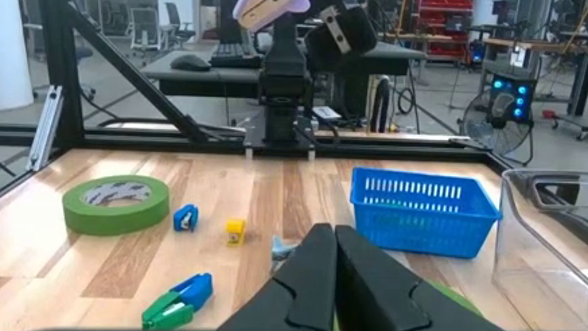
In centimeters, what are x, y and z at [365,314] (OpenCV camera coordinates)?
(1.2, 2.5, 7.2)

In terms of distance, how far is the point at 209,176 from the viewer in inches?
25.64

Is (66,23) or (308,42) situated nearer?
(308,42)

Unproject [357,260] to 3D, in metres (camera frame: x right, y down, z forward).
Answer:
(0.012, 0.018, 0.081)

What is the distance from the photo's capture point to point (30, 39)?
146.15 inches

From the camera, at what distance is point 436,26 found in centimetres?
426.5

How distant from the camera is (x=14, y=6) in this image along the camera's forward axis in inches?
131.58

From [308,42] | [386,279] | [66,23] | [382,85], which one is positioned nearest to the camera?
[386,279]

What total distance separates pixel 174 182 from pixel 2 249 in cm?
23.6

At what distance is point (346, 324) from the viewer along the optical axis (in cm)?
8.5

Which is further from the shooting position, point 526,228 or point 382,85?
point 382,85

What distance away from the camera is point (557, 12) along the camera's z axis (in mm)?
3631

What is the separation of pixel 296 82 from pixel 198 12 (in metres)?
3.811

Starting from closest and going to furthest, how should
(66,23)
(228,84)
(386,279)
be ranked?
1. (386,279)
2. (66,23)
3. (228,84)

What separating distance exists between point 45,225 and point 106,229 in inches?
3.07

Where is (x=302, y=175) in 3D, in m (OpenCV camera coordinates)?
(0.013, 0.016, 0.681)

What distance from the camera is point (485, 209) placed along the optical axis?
47.7 cm

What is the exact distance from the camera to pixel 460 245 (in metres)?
0.454

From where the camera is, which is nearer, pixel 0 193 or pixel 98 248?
pixel 98 248

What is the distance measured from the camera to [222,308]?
367mm

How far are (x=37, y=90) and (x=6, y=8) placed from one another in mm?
701

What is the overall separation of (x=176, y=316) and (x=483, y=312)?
0.263 metres

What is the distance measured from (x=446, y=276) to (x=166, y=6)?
429.7cm
